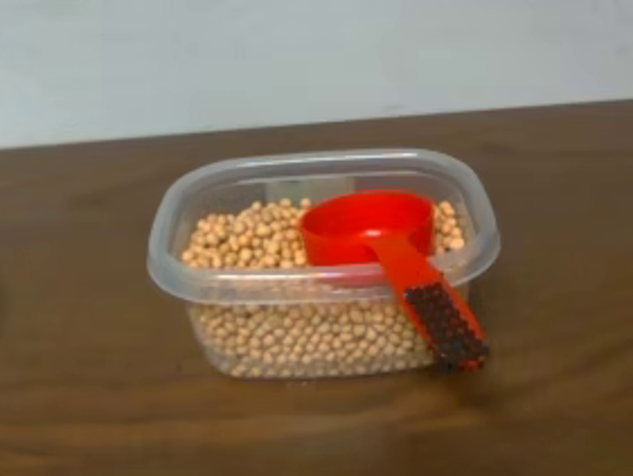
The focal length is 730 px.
Tell me how far into the scene pixel column 316, row 321 sits, measured from the camera. I need it in cm.
Answer: 32.3 centimetres
What depth does the camera see pixel column 507, row 332 at (cm)?
Answer: 37.4 centimetres
camera to pixel column 332, row 37 distance pls
I need it in cm.
Answer: 58.6 centimetres
